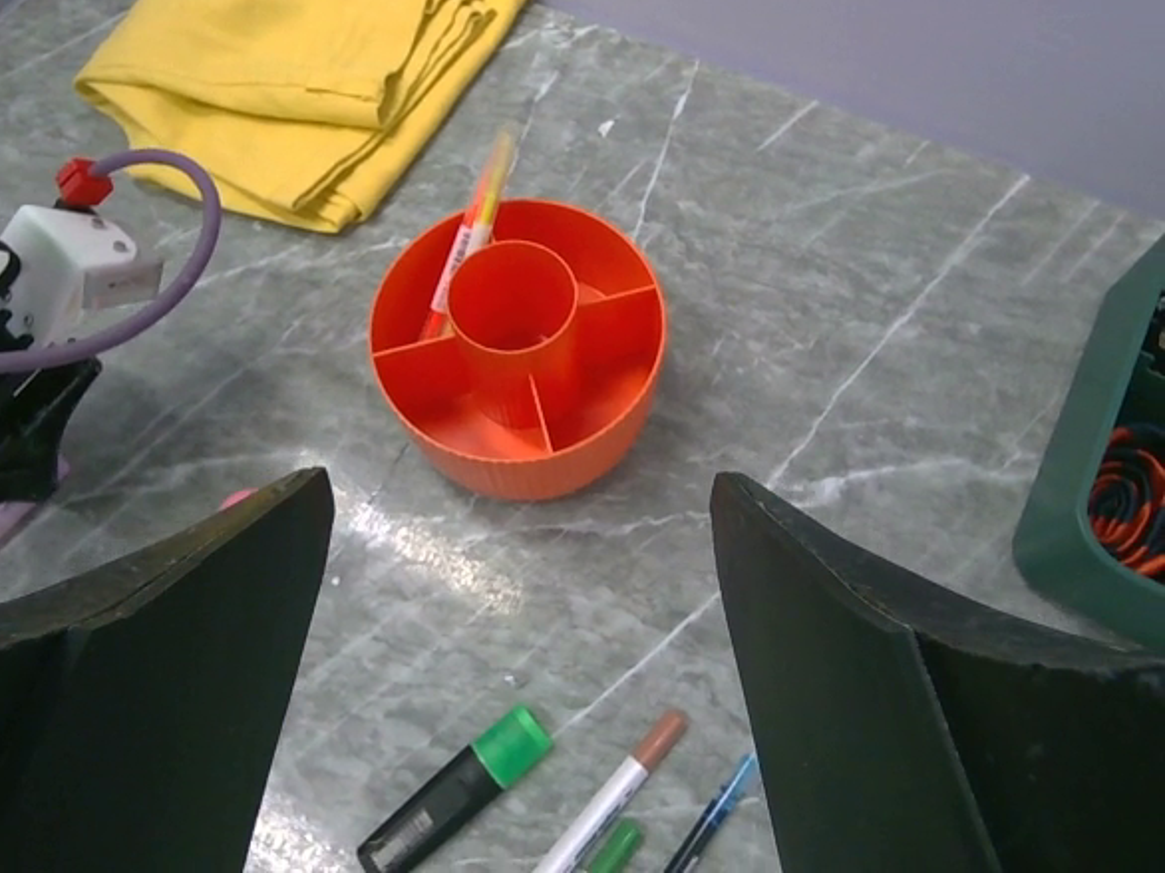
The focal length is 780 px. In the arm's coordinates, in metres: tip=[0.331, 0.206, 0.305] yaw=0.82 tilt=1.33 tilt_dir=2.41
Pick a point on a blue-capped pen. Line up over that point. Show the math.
Blue-capped pen: pixel (730, 794)
Spot straight below the gripper: (573, 667)
Error right in the picture ≈ 0.076 m
Error up in the picture ≈ -0.061 m
Picture right, in the arm's axes = (cos(yaw), sin(yaw)) = (cos(0.82), sin(0.82)) = (0.682, 0.731)
Picture up, in the arm's axes = (-sin(yaw), cos(yaw)) = (-0.731, 0.682)
Move = error right * picture right + error up * picture up = 0.076 * (0.682, 0.731) + (-0.061) * (-0.731, 0.682) = (0.096, 0.014) m
Goal = tip + move = (0.331, 0.206) + (0.096, 0.014) = (0.427, 0.220) m
Length of the move = sqrt(0.096^2 + 0.014^2) = 0.097 m
Lined up to begin with (within 0.02 m)? 0.097 >= 0.02, so no
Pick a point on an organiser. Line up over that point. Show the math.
Organiser: pixel (525, 400)
Spot straight below the gripper: (573, 667)
Error right in the picture ≈ -0.020 m
Error up in the picture ≈ 0.121 m
Picture right, in the arm's axes = (cos(yaw), sin(yaw)) = (cos(0.82), sin(0.82)) = (0.682, 0.731)
Picture up, in the arm's axes = (-sin(yaw), cos(yaw)) = (-0.731, 0.682)
Move = error right * picture right + error up * picture up = -0.020 * (0.682, 0.731) + 0.121 * (-0.731, 0.682) = (-0.102, 0.068) m
Goal = tip + move = (0.331, 0.206) + (-0.102, 0.068) = (0.229, 0.274) m
Length of the move = sqrt((-0.102)^2 + 0.068^2) = 0.123 m
Lined up to begin with (within 0.02 m)? 0.123 >= 0.02, so no
